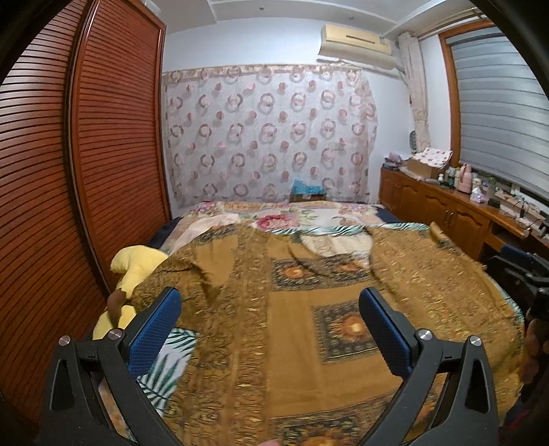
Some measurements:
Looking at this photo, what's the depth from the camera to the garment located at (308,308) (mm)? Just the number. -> 283
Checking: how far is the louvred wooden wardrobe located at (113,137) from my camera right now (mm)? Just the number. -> 643
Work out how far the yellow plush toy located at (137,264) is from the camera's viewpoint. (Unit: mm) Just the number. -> 453
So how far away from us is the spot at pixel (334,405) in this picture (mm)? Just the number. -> 152
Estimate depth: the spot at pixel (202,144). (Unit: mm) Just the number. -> 1914
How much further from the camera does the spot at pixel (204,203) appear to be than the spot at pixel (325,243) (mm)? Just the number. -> 1007
